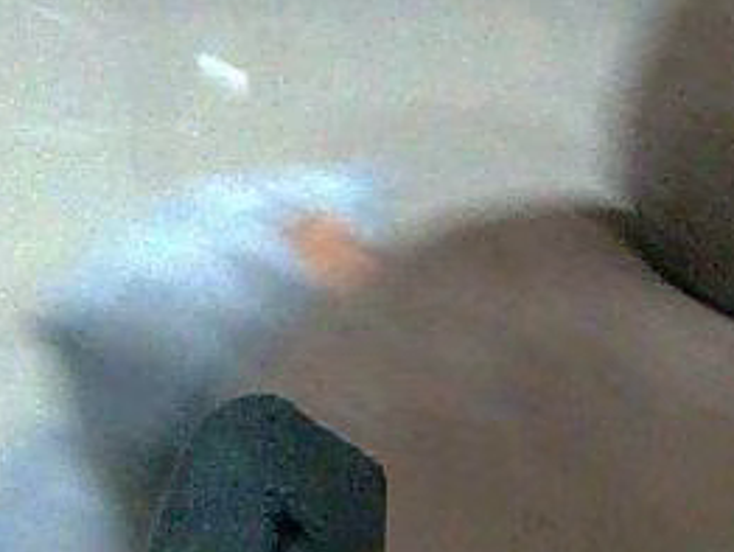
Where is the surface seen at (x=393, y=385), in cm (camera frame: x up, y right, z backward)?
(-6.1, 1.6, -62.7)

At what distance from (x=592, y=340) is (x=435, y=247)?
126 mm

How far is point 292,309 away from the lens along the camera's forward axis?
2.454 ft

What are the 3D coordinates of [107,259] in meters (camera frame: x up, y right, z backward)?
(0.008, -0.151, -0.703)

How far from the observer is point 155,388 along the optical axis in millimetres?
698

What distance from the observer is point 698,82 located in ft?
2.130

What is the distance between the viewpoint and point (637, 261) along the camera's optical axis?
733 mm

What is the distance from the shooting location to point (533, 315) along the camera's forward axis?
67.4 centimetres

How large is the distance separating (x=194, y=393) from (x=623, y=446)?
0.879ft

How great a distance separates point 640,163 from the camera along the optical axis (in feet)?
2.285

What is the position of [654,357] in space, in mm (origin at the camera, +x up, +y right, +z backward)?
(-49, 172, -662)

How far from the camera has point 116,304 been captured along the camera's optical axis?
2.236ft

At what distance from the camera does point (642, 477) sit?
1.926 feet

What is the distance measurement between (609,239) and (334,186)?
0.190 m

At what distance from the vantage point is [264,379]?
653 mm
